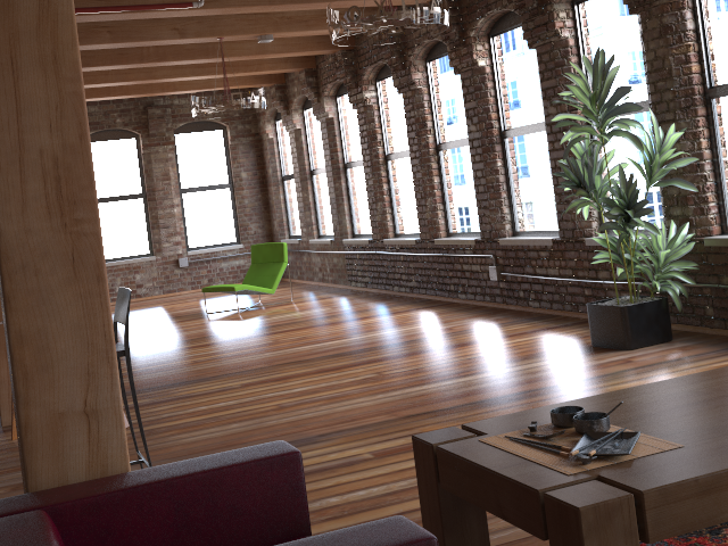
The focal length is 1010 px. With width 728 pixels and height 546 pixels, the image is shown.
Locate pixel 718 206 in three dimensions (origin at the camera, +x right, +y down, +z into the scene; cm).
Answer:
(253, -48, 724)

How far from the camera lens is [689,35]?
7122 millimetres

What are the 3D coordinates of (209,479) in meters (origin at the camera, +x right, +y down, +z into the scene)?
(-0.43, 0.57, 2.83)

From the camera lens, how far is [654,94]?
7442mm

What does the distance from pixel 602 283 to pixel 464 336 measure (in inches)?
48.1

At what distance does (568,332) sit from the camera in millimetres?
8108

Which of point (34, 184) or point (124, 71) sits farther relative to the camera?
point (124, 71)

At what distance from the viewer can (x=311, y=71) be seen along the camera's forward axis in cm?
1392

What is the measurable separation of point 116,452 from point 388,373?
4419 mm

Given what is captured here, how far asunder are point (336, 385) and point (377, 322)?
3.08m

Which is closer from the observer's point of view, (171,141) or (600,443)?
(600,443)

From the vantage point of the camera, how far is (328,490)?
4.60 m

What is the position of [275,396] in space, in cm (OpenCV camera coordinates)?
(-60, 83, 694)

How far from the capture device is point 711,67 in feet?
23.4

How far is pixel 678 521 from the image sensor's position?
2.40 meters

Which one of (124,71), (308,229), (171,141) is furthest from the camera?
(171,141)

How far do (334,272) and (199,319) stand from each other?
267 cm

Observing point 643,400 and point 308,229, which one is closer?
point 643,400

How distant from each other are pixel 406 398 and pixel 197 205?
1118 cm

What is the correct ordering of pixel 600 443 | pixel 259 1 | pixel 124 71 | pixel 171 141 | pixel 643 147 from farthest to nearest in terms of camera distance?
1. pixel 171 141
2. pixel 124 71
3. pixel 259 1
4. pixel 643 147
5. pixel 600 443

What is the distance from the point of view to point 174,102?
54.2 feet

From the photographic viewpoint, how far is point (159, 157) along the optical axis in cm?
1652

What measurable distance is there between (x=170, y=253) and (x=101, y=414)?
45.7 feet
